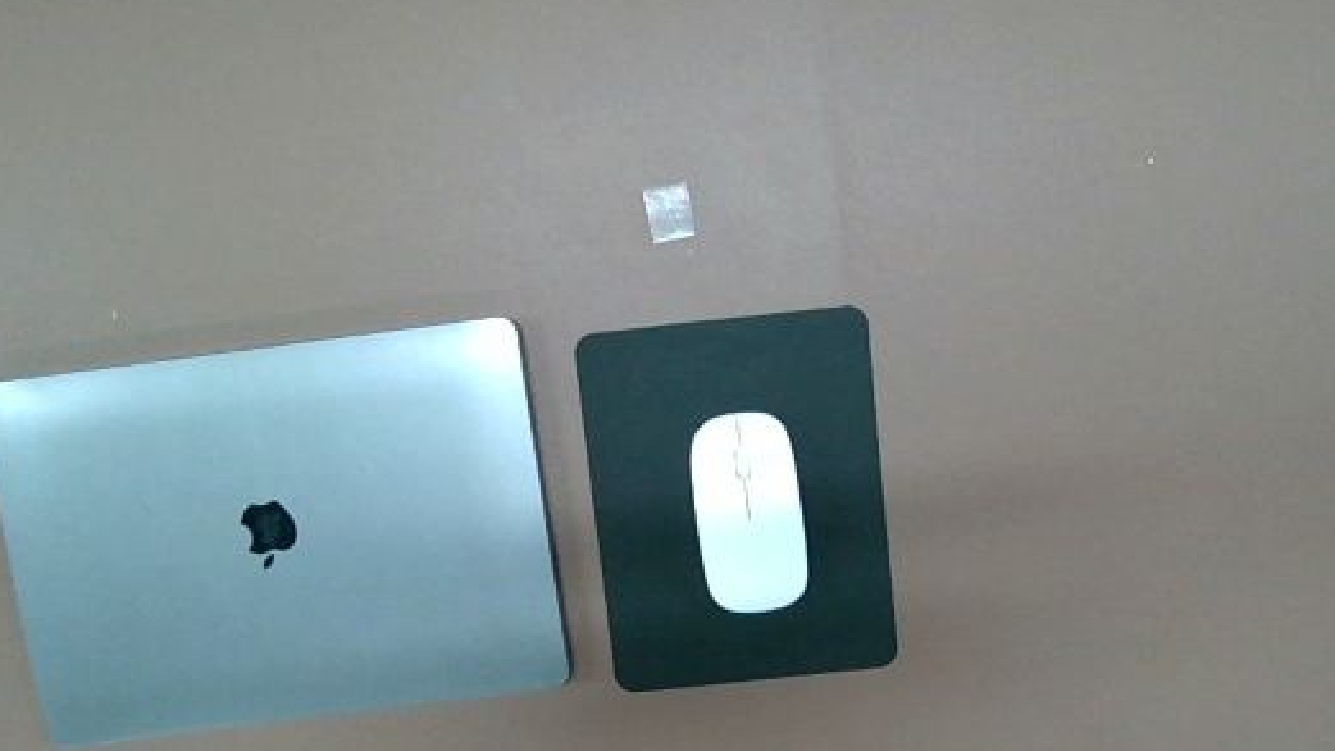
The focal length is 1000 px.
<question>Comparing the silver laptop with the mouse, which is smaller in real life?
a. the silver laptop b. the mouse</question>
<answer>b</answer>
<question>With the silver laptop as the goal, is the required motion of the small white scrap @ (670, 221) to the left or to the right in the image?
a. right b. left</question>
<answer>b</answer>
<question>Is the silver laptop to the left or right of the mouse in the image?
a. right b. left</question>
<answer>b</answer>
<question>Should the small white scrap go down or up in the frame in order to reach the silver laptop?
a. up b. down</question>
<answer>b</answer>
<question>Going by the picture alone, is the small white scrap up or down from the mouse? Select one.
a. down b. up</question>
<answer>b</answer>
